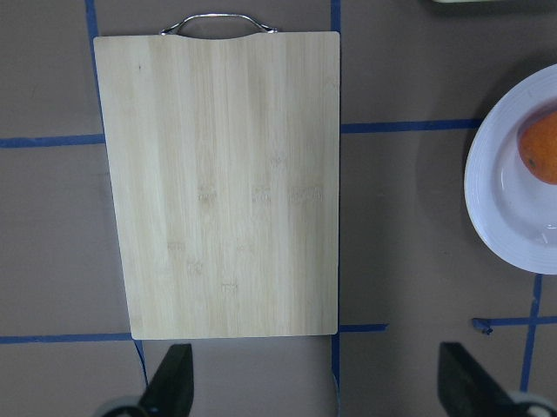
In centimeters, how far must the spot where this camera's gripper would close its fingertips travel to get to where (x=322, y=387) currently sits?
38.7

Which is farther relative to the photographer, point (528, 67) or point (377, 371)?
point (377, 371)

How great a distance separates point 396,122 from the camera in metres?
0.427

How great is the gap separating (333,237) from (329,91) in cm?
15.7

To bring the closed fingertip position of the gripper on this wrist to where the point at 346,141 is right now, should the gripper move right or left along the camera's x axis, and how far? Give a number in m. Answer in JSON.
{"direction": "right", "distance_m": 0.058}

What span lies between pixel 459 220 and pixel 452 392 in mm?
355

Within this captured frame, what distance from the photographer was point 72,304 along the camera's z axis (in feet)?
1.565

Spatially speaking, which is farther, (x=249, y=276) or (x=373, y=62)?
(x=249, y=276)

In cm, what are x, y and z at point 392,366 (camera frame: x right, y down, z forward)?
(13.8, 19.4, 50.0)

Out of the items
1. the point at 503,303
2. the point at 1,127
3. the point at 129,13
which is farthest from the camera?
the point at 503,303

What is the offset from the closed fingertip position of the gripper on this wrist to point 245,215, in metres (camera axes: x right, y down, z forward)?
(-0.051, -0.051, 0.283)

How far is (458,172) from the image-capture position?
44.1 cm

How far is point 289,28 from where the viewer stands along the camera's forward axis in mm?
403

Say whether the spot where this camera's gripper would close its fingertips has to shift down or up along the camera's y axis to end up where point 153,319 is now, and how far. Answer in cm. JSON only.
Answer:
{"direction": "down", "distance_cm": 7.0}

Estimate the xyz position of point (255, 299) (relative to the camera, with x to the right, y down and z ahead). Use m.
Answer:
(-0.029, 0.103, 0.466)

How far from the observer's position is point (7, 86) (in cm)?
41.5

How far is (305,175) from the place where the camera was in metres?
0.433

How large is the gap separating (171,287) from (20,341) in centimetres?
20.7

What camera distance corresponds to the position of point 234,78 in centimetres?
40.8

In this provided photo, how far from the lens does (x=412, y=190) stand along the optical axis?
1.461 ft

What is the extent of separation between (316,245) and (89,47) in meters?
0.313

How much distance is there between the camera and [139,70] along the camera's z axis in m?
0.406

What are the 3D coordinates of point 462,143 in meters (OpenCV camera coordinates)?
(0.195, -0.072, 0.434)

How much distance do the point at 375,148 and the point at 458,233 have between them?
13.9cm

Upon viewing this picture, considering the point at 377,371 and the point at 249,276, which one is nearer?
the point at 249,276

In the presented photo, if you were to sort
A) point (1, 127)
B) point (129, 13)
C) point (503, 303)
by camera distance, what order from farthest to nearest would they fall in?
point (503, 303)
point (1, 127)
point (129, 13)

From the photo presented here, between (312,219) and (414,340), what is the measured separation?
20.3 centimetres
